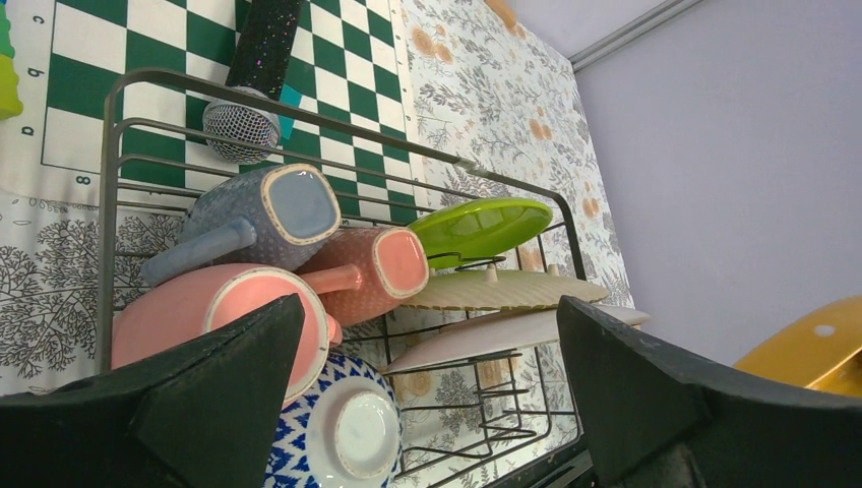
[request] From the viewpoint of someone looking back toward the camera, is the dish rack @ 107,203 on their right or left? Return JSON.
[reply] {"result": "right"}
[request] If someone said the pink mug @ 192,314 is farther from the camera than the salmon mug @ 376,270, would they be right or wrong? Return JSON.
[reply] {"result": "wrong"}
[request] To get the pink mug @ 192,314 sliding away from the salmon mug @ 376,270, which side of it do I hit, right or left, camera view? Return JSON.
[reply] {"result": "right"}
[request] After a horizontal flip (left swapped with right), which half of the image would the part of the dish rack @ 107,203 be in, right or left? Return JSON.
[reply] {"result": "right"}
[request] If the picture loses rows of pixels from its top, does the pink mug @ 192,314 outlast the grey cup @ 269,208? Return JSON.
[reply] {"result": "yes"}
